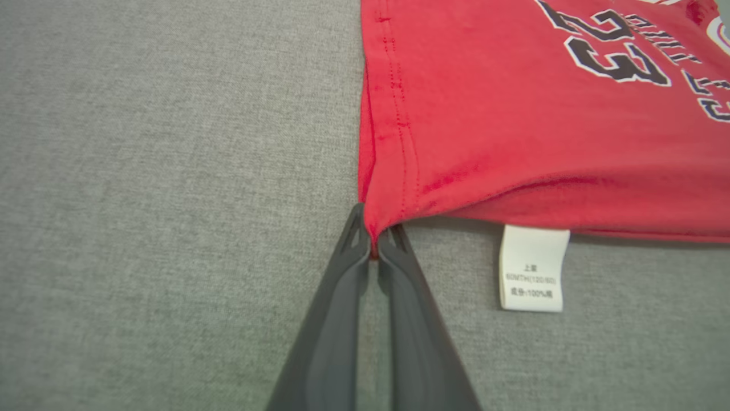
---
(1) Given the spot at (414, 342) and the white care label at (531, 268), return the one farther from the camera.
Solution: white care label at (531, 268)
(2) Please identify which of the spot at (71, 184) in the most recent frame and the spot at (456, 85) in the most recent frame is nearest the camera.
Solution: spot at (71, 184) in the most recent frame
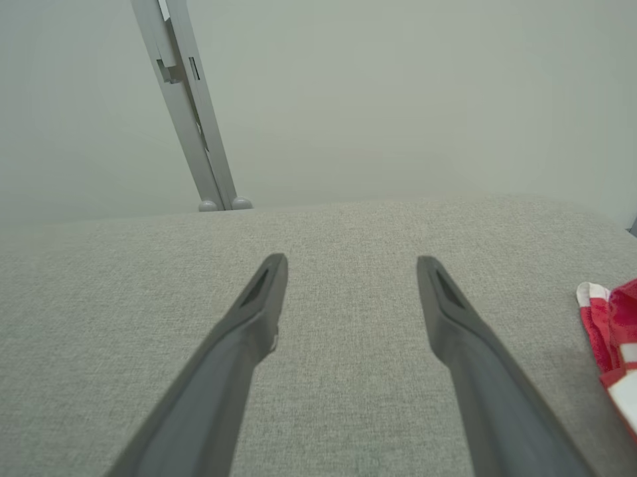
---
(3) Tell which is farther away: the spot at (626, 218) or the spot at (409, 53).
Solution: spot at (626, 218)
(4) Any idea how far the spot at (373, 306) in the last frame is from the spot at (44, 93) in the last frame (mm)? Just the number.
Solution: 682
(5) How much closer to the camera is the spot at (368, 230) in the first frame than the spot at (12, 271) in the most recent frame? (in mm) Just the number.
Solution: 229
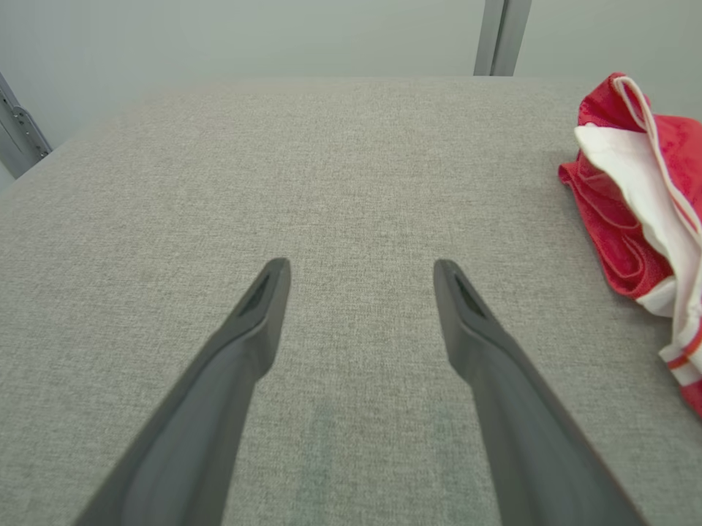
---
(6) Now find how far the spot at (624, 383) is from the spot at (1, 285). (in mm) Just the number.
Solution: 325
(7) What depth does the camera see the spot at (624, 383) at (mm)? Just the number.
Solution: 149
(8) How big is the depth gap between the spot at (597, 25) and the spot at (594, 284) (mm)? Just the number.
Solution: 405
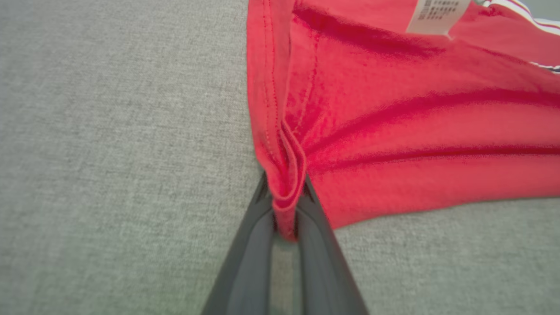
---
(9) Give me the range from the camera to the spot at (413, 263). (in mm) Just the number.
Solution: 91
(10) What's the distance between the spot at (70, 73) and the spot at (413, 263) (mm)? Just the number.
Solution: 185
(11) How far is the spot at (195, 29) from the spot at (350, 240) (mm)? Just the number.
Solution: 152
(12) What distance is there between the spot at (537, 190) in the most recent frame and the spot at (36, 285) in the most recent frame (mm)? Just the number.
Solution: 219
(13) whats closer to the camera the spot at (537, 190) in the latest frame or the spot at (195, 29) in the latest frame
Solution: spot at (537, 190) in the latest frame
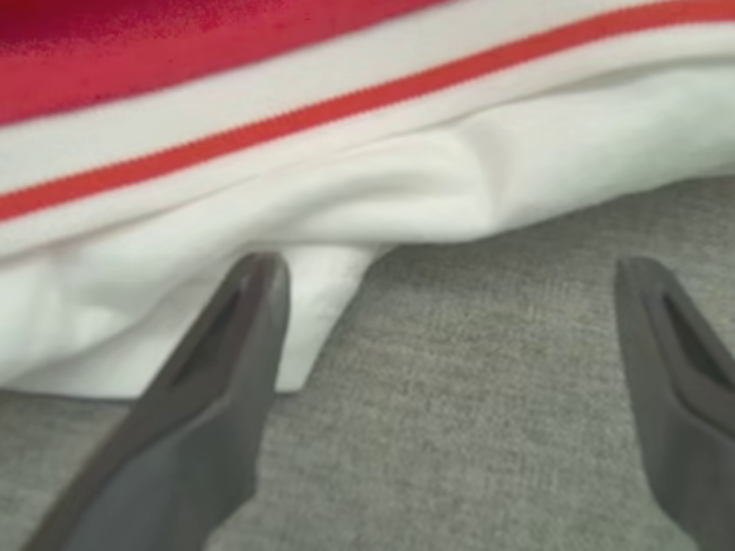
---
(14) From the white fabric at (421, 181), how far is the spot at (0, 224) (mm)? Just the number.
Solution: 55
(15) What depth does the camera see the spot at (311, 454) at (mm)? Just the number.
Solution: 117
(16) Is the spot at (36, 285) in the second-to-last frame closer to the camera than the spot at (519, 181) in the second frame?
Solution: Yes.
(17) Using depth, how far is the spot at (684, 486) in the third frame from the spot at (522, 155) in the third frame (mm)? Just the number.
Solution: 205
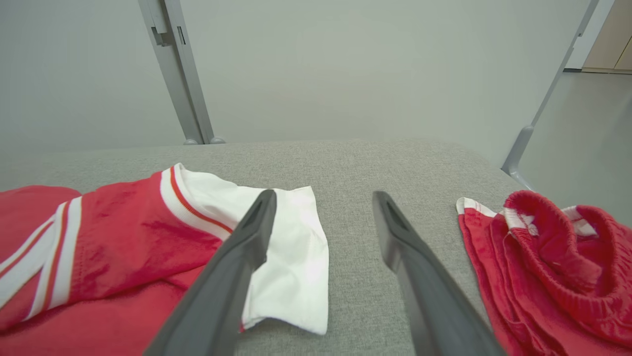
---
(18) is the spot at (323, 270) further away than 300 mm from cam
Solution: No.
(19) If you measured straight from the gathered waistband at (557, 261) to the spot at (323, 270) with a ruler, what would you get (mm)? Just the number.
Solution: 164
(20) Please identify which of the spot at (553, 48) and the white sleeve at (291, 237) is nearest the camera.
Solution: white sleeve at (291, 237)
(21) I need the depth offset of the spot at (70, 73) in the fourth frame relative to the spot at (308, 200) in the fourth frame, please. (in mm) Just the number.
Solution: 34
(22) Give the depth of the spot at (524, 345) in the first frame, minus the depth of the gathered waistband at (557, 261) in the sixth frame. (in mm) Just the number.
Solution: -65
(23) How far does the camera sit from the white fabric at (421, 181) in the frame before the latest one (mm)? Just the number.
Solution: 114
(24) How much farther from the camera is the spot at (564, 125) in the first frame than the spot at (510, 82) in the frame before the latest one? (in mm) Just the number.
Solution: 30
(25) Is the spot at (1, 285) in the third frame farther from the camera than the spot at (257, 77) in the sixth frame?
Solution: No.
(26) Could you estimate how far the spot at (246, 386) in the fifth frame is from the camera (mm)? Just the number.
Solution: 92
